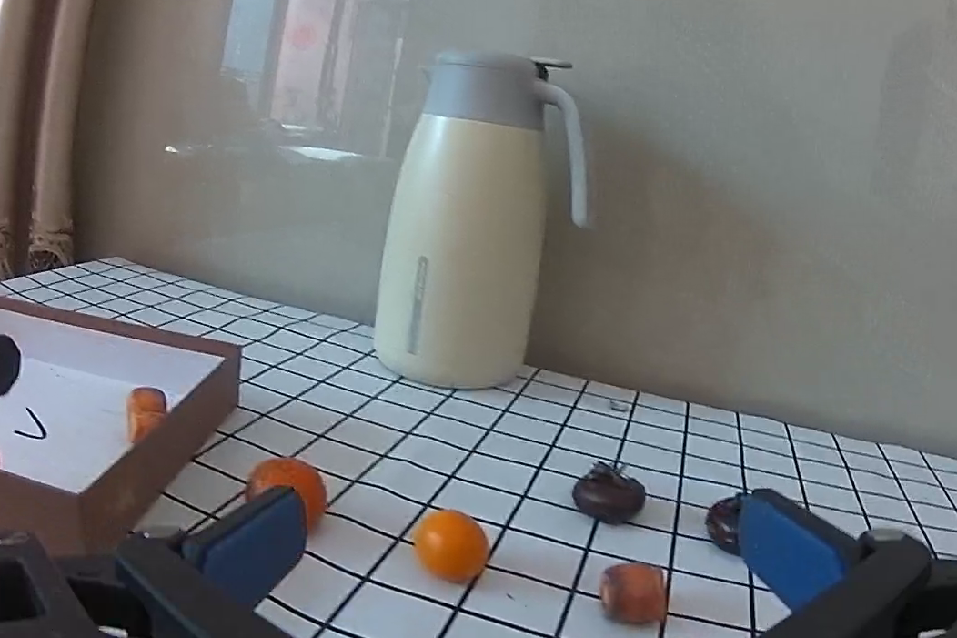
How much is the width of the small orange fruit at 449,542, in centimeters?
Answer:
3.7 cm
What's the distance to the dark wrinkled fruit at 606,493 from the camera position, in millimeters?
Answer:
390 mm
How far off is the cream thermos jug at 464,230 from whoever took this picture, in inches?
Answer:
20.5 in
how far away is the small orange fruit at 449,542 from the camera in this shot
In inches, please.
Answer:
12.1 in
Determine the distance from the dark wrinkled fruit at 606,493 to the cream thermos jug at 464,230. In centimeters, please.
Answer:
23.6 cm
